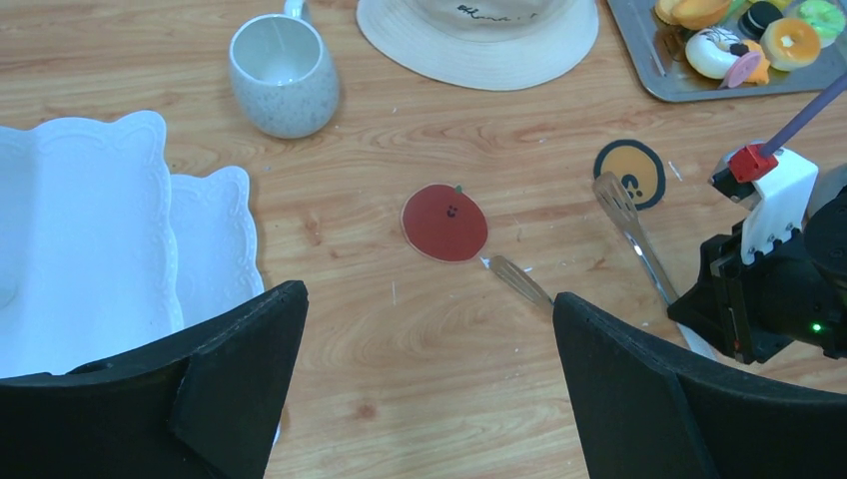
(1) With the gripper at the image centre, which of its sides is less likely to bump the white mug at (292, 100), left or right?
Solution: right
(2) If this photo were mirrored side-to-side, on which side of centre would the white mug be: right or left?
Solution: right
